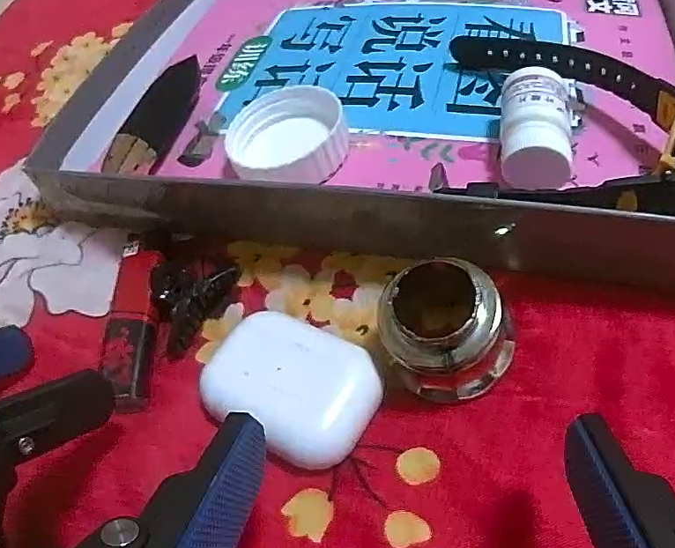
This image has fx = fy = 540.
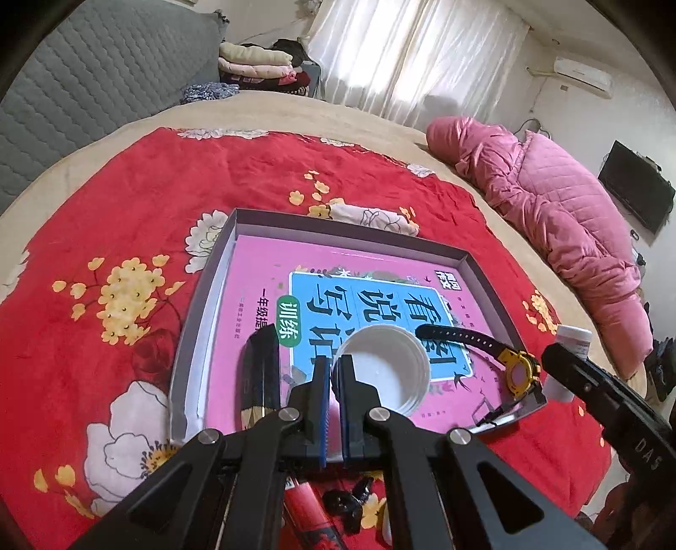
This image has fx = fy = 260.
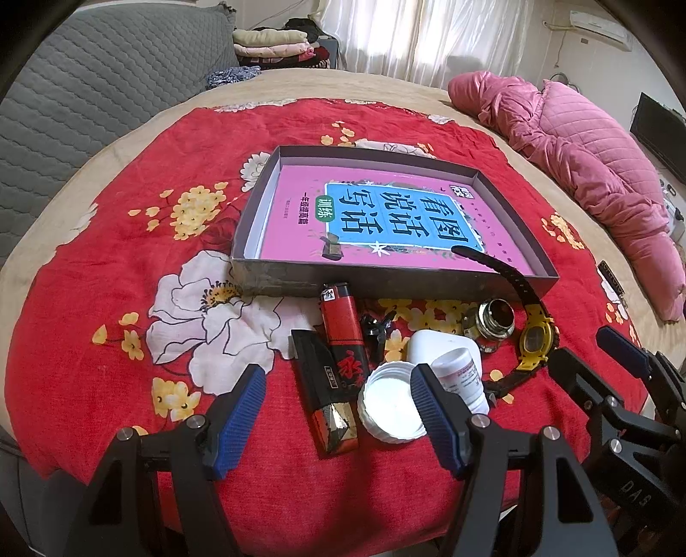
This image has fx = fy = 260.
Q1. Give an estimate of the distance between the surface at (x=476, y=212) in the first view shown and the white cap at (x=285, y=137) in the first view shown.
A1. Best guess: 10.0cm.

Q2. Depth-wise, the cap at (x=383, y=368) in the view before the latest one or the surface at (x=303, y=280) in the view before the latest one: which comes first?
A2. The nearer one is the cap at (x=383, y=368) in the view before the latest one.

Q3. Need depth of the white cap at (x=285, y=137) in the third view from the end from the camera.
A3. About 22.6cm from the camera.

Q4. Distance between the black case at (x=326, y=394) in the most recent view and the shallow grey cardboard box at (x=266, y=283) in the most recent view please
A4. They're about 9.1cm apart.

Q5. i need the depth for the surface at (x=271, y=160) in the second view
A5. 39.4cm from the camera.

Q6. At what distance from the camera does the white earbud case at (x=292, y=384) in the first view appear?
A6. 16.6cm, roughly.

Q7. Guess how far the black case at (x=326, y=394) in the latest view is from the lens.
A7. The camera is 14.4cm from the black case at (x=326, y=394) in the latest view.

